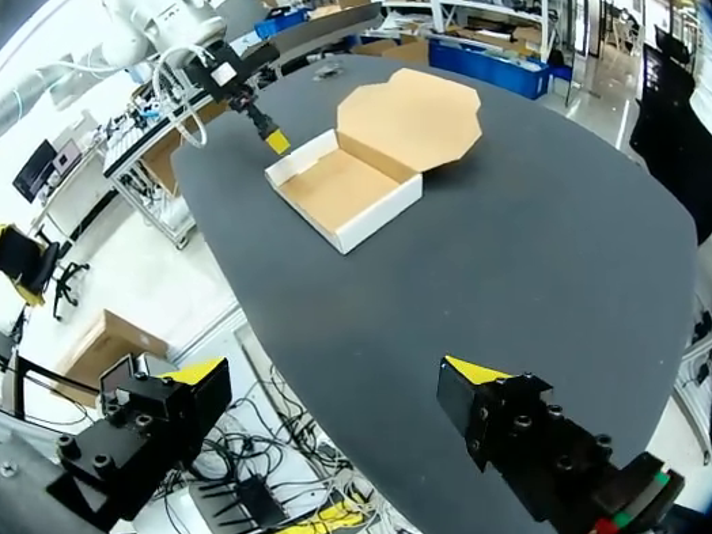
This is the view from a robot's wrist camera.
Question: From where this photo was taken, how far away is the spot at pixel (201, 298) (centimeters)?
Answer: 134.1 cm from the camera.

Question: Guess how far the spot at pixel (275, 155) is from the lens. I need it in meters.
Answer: Roughly 0.519 m from the viewpoint.

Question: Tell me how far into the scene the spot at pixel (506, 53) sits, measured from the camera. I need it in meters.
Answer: Close to 1.684 m.

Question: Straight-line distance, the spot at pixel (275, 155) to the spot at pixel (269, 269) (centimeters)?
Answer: Somewhere around 27.2 cm.

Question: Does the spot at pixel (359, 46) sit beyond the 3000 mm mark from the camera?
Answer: No.

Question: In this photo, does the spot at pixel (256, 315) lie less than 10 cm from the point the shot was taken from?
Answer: No.

